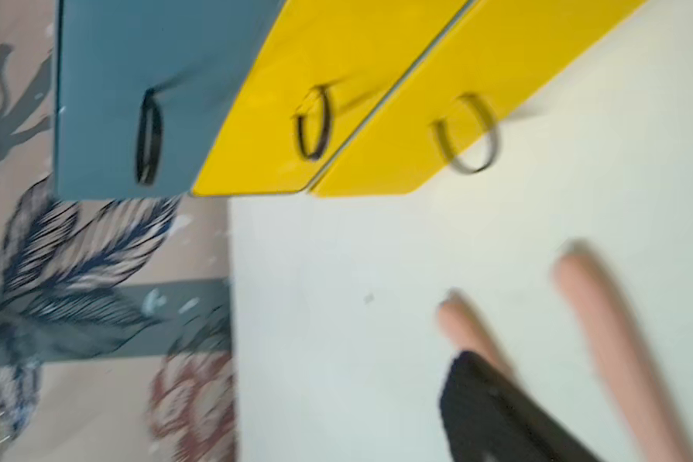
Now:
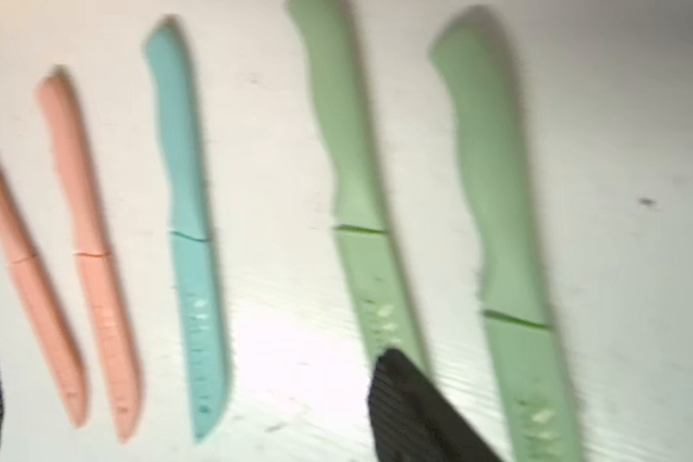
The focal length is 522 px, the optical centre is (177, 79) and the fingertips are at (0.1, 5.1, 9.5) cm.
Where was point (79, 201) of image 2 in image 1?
[650, 435]
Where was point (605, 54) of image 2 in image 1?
out of view
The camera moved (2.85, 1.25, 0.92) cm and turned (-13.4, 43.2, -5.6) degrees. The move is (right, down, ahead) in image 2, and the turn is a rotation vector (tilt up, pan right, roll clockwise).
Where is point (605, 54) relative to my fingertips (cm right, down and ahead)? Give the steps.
In image 1: out of view, so can't triangulate
Depth ≈ 15.3 cm
Right of the camera = (x - centre x) · depth / focal length = (605 - 177) · 15.3 / 522 = 12.5 cm
Down from the camera = (y - centre y) · depth / focal length = (54 - 79) · 15.3 / 522 = -0.7 cm
From the fingertips = (right, down, depth) - fingertips = (12.5, -0.7, 15.3) - (0.1, 5.1, 9.5) = (12.4, -5.8, 5.8) cm
Is that point where the fingertips would close? no
